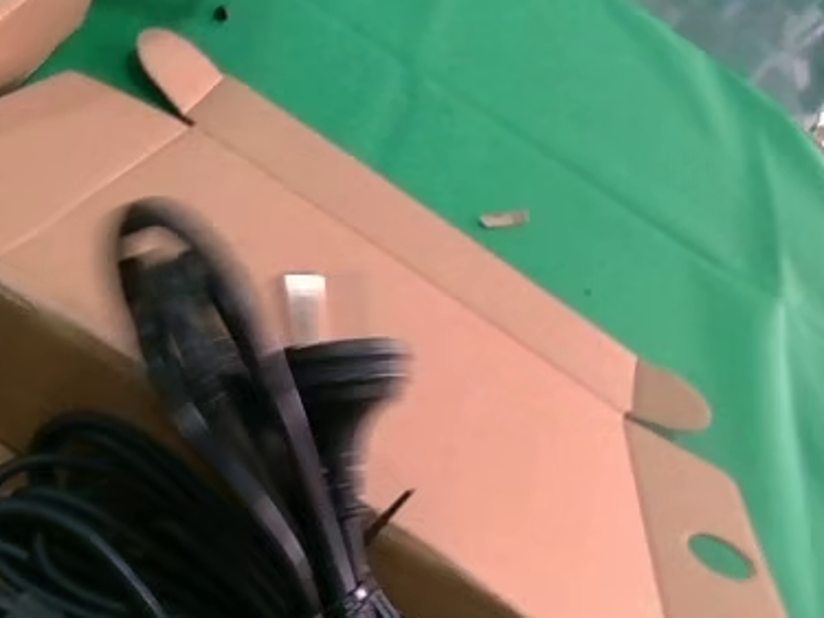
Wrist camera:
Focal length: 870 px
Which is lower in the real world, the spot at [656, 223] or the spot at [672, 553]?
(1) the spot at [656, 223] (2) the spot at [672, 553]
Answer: 1
